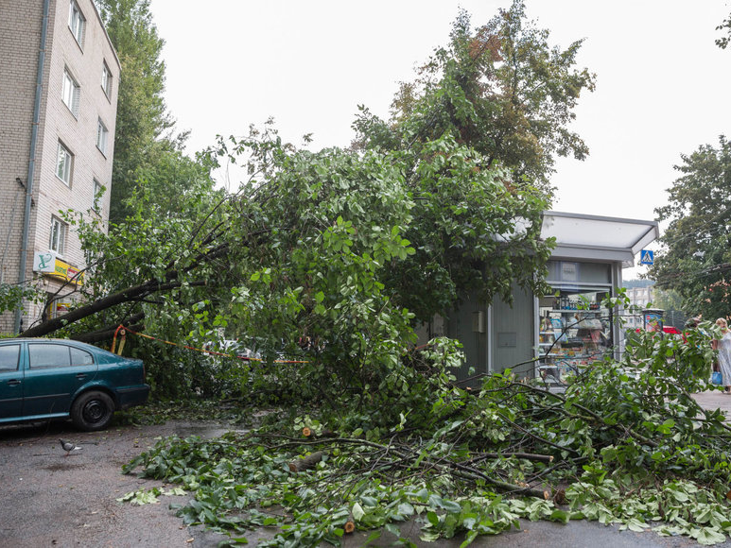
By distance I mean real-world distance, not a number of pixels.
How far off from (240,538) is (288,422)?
3.76 m

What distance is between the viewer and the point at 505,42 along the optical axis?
2106cm

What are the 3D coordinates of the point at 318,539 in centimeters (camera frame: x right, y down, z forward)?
(-31, 174, 384)

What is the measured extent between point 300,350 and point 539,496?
4123 mm

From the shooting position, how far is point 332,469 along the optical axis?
5.83 meters

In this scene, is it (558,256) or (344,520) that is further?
(558,256)

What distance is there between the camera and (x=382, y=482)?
17.2ft

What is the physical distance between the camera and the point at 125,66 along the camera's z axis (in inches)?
1268

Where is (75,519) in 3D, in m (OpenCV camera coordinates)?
(-2.32, 1.97, 4.82)

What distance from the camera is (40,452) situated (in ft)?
25.5

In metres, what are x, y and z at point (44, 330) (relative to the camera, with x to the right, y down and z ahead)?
(-5.90, 1.04, 11.15)

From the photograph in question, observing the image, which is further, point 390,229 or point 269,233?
point 269,233

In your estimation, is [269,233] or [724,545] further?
[269,233]

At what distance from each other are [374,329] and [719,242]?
39724 millimetres

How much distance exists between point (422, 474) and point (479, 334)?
622 centimetres

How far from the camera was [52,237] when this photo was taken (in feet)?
62.3

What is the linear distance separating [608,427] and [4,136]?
58.7 ft

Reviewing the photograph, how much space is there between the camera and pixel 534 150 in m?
20.4

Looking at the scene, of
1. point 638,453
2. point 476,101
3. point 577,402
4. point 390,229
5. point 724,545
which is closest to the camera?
point 724,545

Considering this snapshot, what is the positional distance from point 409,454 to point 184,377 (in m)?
8.27

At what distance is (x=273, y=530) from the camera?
14.6 feet

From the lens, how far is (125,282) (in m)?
11.1

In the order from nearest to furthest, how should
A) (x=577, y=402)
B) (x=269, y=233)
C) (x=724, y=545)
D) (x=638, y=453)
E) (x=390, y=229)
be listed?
1. (x=724, y=545)
2. (x=638, y=453)
3. (x=577, y=402)
4. (x=390, y=229)
5. (x=269, y=233)
